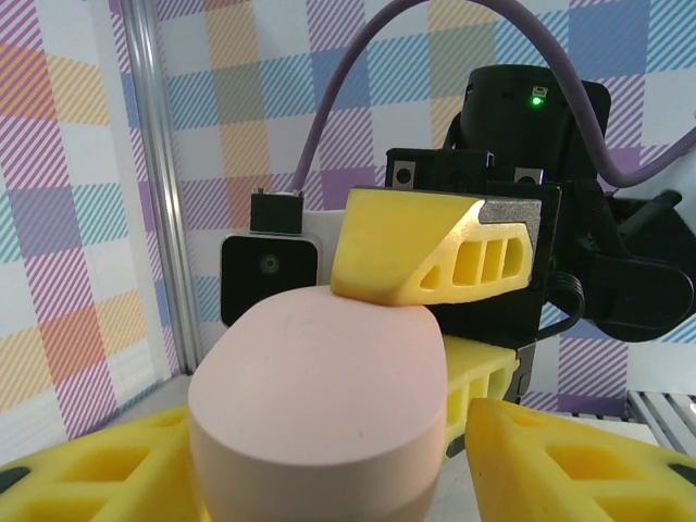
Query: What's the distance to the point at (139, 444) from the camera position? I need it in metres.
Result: 0.069 metres
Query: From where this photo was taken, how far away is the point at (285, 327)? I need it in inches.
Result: 3.0 inches
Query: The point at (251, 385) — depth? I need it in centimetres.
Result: 6.3 centimetres
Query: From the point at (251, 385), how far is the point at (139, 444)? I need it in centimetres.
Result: 2.4 centimetres
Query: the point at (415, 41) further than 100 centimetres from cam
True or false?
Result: False
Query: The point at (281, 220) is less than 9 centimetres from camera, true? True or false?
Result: False
